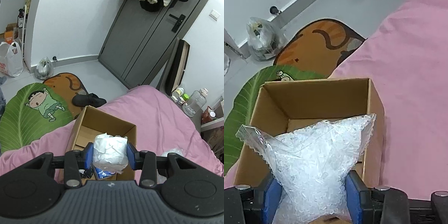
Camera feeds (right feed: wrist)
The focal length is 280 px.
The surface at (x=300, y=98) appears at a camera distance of 38.6cm.
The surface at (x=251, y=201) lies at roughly 9.6cm from the camera.
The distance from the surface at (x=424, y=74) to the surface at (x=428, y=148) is 12.6cm.
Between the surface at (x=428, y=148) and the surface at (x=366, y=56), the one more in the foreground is the surface at (x=428, y=148).
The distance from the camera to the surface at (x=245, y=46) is 131.0cm.
